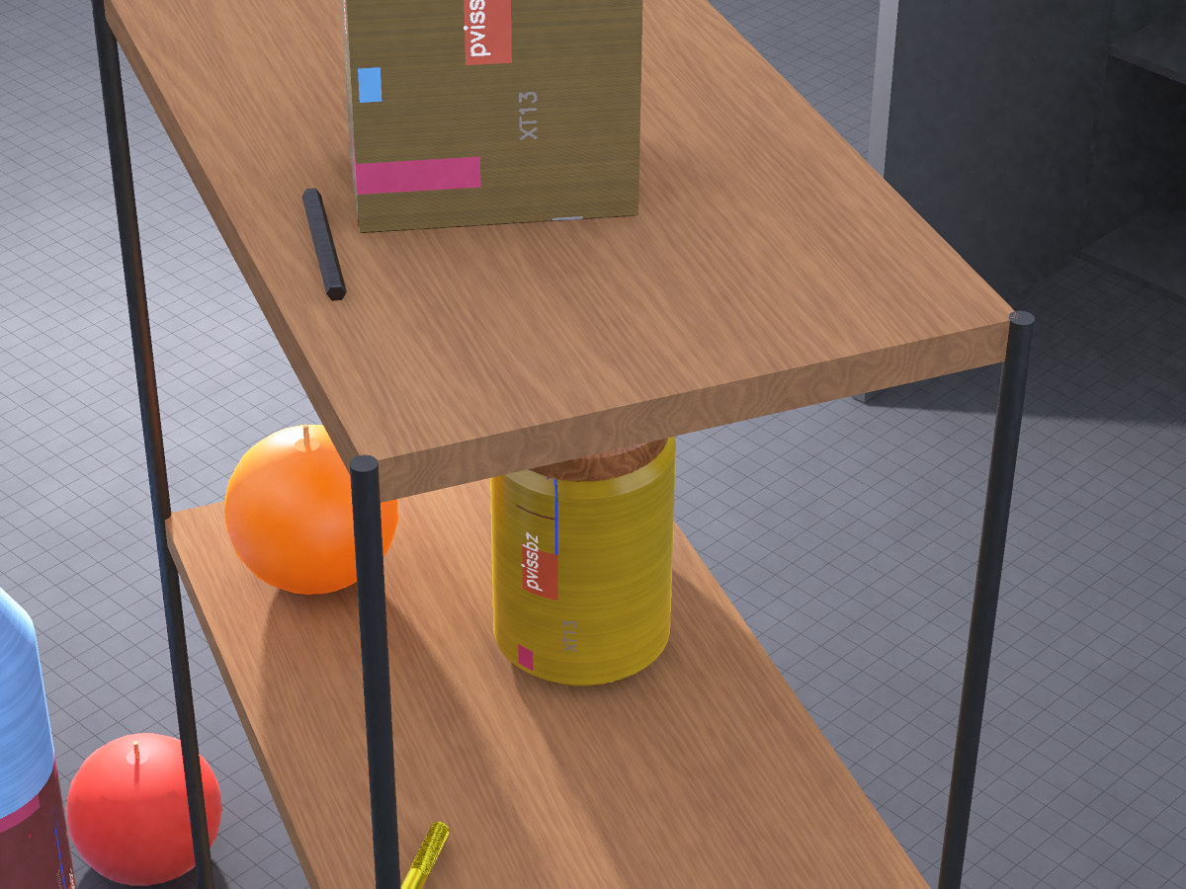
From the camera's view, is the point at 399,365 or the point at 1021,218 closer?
the point at 399,365

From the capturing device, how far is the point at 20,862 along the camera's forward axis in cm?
121.6

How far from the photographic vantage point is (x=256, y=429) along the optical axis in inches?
68.01

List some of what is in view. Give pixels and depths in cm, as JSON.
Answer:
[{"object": "jar", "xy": [585, 563], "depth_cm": 102.5}]

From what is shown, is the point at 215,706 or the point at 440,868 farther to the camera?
the point at 215,706

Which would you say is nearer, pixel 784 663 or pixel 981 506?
pixel 784 663

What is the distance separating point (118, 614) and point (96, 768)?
0.762 ft

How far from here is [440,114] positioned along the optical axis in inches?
32.44

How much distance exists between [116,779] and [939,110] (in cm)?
71.9

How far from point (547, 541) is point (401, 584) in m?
0.13

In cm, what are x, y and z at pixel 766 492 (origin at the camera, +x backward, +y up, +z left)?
(-167.2, -3.2, -11.7)

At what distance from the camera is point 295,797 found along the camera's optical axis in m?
1.01

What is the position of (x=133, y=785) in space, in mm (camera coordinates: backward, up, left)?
(-1329, -183, 246)

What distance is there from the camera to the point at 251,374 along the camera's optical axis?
5.847 feet

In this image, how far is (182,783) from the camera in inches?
52.66

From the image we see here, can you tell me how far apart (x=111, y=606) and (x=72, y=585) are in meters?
0.04

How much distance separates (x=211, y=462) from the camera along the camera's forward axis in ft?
5.56

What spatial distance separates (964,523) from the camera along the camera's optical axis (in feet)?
5.40
